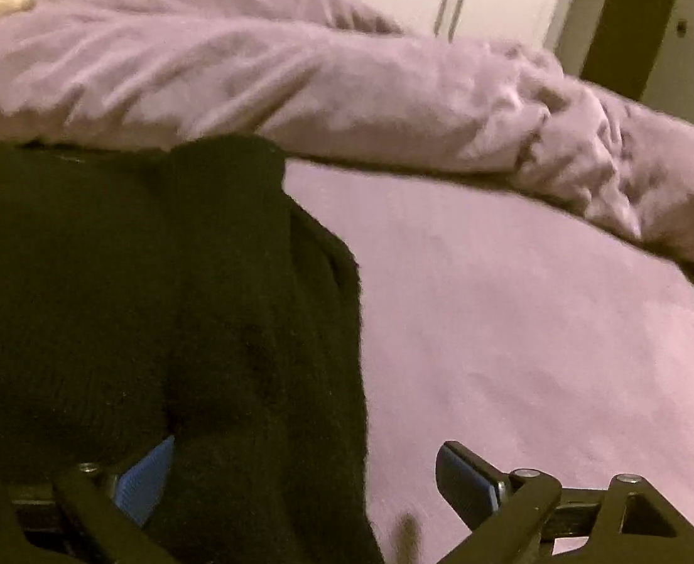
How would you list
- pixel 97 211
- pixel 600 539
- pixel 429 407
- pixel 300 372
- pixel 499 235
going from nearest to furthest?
1. pixel 600 539
2. pixel 300 372
3. pixel 97 211
4. pixel 429 407
5. pixel 499 235

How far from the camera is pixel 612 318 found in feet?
1.119

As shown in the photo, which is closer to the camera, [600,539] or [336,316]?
[600,539]

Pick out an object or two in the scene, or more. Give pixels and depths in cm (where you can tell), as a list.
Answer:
- duvet (301, 75): 40.6 cm
- black garment (49, 303)

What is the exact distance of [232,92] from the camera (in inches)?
15.67

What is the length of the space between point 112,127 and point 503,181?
0.415 metres

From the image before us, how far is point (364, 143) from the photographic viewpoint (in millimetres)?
443

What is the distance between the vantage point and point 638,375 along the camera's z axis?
0.287 m

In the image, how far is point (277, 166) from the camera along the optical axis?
25.8cm

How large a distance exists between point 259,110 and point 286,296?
0.941 ft

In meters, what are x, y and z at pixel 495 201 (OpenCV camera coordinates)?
(0.157, -0.088, 0.478)

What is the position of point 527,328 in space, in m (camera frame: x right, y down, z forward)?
(0.122, 0.029, 0.301)

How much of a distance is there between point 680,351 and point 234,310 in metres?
0.373

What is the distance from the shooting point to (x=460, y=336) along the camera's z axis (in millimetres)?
275

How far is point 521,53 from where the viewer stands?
0.815 meters

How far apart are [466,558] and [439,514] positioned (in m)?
0.125

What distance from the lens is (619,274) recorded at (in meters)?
0.413

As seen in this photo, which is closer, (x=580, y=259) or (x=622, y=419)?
(x=622, y=419)
